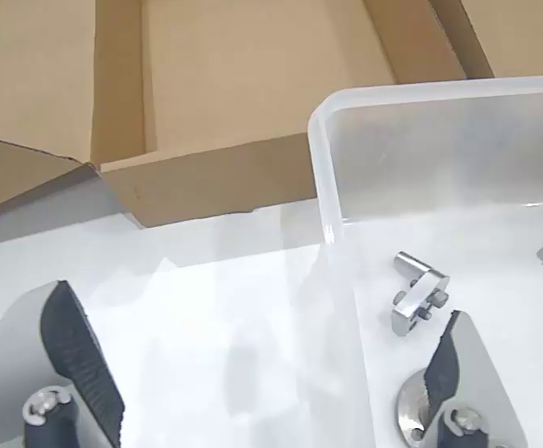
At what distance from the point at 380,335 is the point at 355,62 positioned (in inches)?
8.74

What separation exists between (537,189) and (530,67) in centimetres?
12.4

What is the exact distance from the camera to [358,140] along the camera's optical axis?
214 millimetres

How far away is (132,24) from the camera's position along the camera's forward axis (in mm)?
351

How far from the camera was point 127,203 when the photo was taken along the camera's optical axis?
0.817ft

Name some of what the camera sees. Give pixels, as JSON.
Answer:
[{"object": "clear bin", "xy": [454, 93]}]

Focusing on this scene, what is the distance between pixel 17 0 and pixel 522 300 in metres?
0.443

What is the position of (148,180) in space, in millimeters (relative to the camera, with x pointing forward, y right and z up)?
(233, -74, 27)

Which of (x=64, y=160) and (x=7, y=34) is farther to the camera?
(x=7, y=34)

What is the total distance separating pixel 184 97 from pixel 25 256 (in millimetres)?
180

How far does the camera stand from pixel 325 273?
0.827ft

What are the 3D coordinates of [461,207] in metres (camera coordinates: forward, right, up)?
(0.267, 0.126, 0.011)

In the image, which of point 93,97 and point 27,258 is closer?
point 93,97

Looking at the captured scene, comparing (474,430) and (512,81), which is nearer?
(474,430)

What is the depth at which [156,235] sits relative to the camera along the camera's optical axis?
276mm

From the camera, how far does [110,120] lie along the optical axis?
260 millimetres

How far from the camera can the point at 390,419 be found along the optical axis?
0.204 meters

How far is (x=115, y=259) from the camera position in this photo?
10.62 inches
